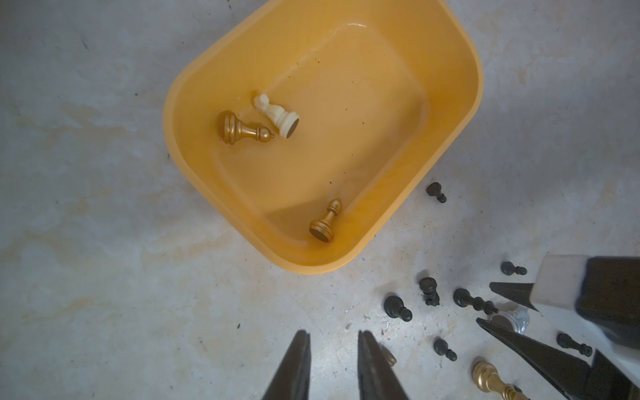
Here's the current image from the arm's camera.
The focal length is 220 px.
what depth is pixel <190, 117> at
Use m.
0.160 m
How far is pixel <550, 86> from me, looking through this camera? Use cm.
30.4 cm
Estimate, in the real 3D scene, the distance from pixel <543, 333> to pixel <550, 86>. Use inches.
12.0 in
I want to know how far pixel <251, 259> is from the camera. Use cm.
20.7 cm
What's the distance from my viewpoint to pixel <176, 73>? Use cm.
20.2 cm
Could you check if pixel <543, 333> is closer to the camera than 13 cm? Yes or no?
no
